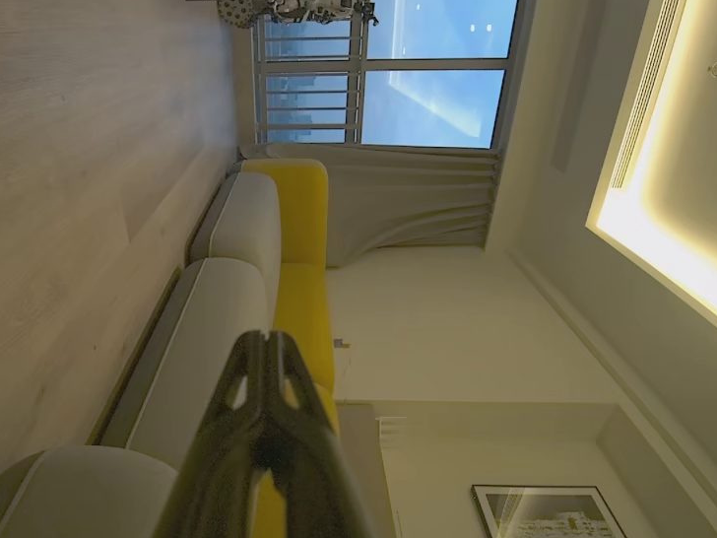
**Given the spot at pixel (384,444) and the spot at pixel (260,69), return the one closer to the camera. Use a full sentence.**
Out of the spot at pixel (384,444) and the spot at pixel (260,69), closest to the camera is the spot at pixel (384,444).

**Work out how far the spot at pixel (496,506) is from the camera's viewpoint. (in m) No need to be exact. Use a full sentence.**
The distance between the lens and the spot at pixel (496,506) is 2.4 metres.

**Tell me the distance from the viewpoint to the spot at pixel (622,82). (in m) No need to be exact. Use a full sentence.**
The depth of the spot at pixel (622,82) is 3.3 metres.

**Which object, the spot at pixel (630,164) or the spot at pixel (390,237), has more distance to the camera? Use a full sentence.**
Depth comparison of the spot at pixel (630,164) and the spot at pixel (390,237): the farther is the spot at pixel (390,237).

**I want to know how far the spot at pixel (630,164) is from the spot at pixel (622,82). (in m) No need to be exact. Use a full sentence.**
The distance separating the spot at pixel (630,164) and the spot at pixel (622,82) is roughly 0.5 metres.

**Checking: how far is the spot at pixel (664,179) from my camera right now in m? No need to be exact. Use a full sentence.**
The camera sees the spot at pixel (664,179) at a depth of 3.1 metres.

